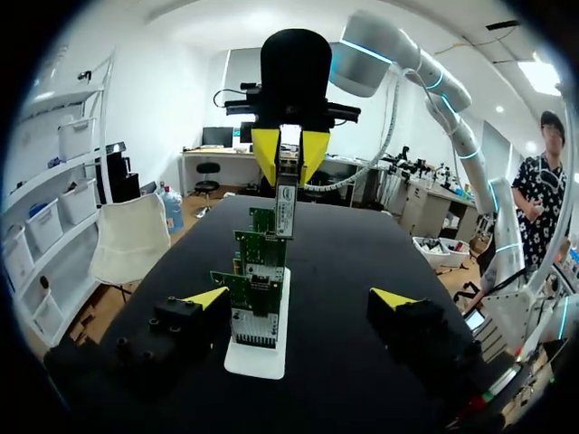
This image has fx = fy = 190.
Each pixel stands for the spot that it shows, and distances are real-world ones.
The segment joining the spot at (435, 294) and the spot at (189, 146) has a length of 3.25 meters.
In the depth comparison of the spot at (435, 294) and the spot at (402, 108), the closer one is the spot at (435, 294).
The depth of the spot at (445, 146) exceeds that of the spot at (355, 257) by 2.03 meters.
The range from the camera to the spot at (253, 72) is 2.32 meters.
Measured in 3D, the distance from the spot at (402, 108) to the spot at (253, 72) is 2.49 meters.
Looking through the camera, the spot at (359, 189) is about 2.92 meters away.
